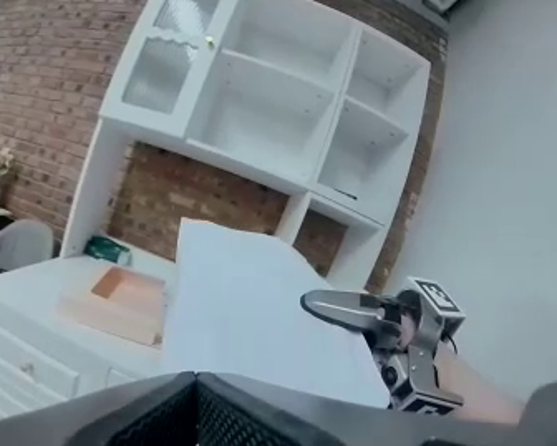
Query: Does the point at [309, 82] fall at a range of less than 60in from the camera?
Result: yes
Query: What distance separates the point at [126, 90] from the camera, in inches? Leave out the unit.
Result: 25.8
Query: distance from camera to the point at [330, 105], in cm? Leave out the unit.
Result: 82.4
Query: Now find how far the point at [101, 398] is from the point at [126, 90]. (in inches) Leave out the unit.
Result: 34.4
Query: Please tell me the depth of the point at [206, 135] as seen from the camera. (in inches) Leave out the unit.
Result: 37.3
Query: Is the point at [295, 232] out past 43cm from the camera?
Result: yes
